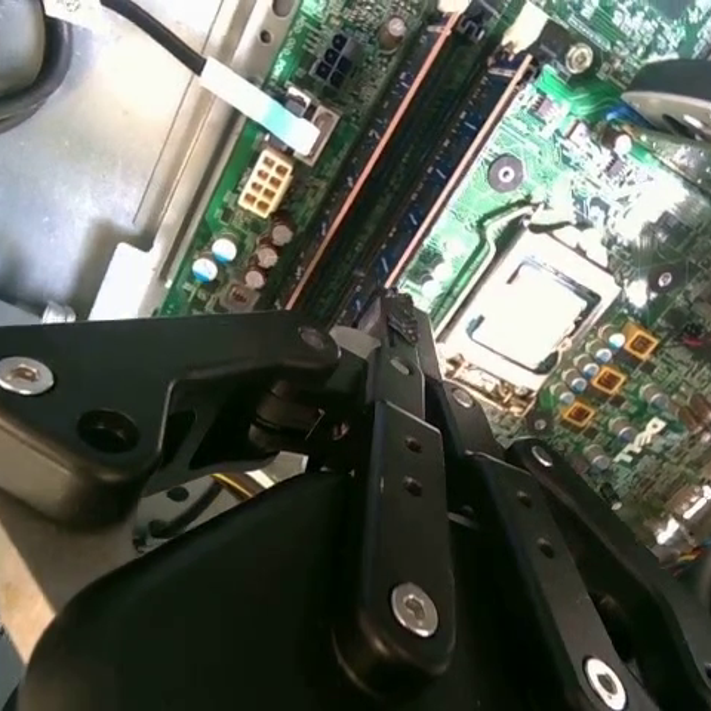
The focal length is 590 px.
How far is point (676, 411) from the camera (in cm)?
24.8
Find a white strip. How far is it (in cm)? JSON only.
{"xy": [296, 132], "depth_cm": 16.3}
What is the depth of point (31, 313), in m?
0.223
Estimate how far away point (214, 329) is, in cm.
9.8
